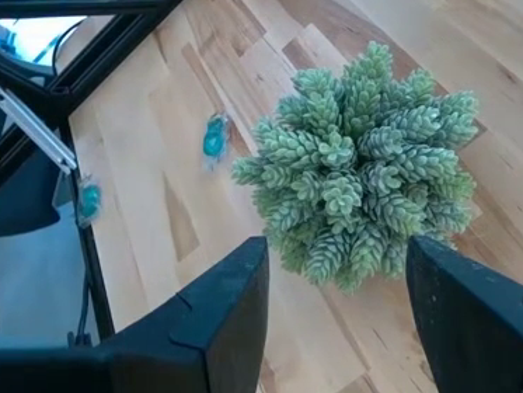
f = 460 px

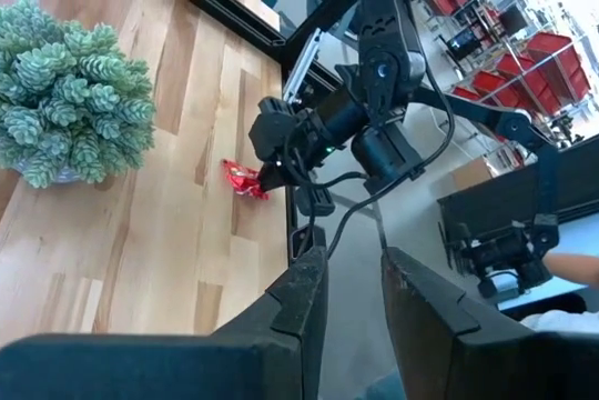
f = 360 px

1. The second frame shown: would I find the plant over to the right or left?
Left
